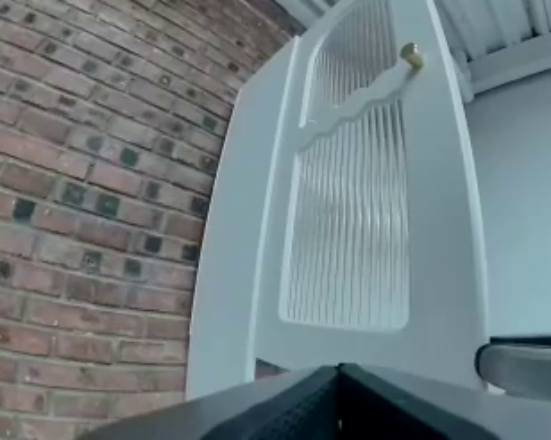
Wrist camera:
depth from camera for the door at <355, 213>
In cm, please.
The depth is 26.8 cm.
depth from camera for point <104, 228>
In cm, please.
The depth is 54.3 cm.
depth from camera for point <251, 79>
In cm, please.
The depth is 68.5 cm.
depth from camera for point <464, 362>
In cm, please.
The depth is 13.5 cm.
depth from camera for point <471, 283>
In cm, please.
The depth is 14.7 cm.
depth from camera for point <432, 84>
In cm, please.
The depth is 20.8 cm.
